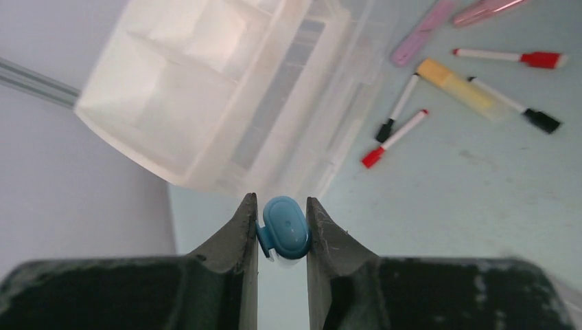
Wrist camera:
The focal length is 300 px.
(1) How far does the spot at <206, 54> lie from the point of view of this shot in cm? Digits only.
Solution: 27.7
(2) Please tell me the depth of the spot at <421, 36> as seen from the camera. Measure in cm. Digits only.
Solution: 40.0
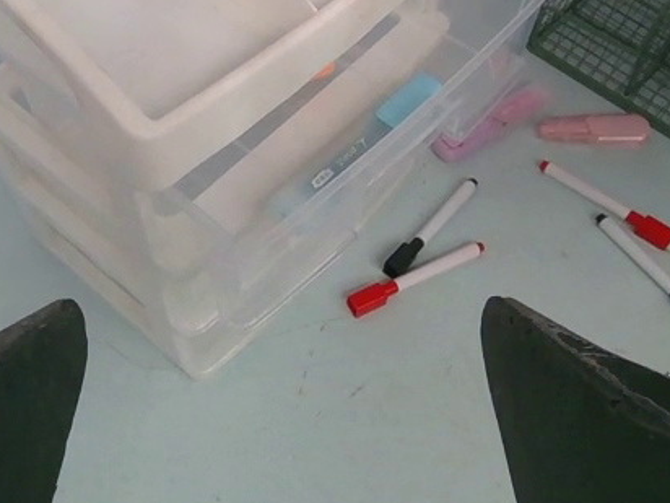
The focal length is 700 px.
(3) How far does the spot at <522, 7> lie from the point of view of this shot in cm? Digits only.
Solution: 36.0
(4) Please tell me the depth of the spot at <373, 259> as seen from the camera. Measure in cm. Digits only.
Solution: 48.8
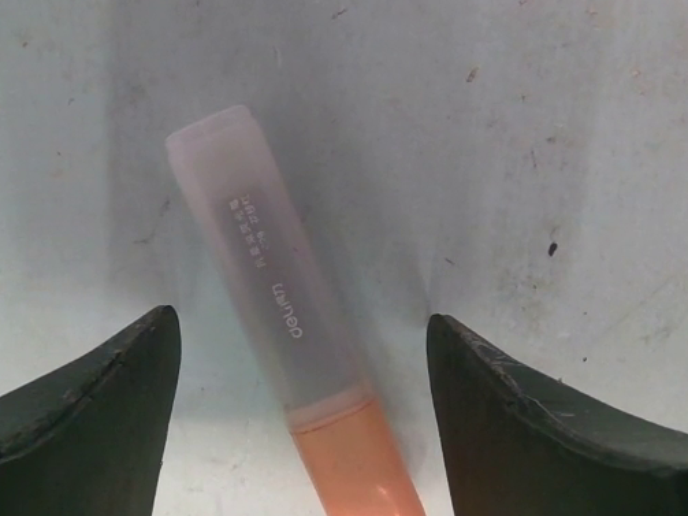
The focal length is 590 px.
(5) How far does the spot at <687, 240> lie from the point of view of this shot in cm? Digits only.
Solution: 15.7
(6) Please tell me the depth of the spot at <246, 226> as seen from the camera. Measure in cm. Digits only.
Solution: 13.8
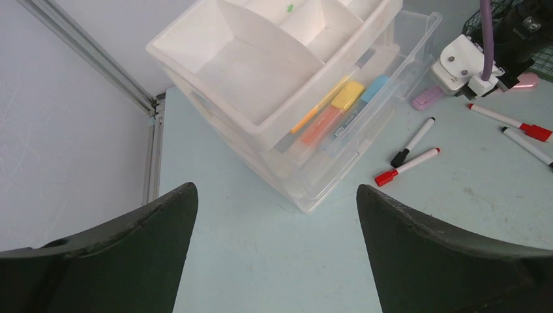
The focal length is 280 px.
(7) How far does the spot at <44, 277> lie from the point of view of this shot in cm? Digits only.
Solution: 5.4
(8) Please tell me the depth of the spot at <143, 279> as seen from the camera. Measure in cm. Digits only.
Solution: 9.2
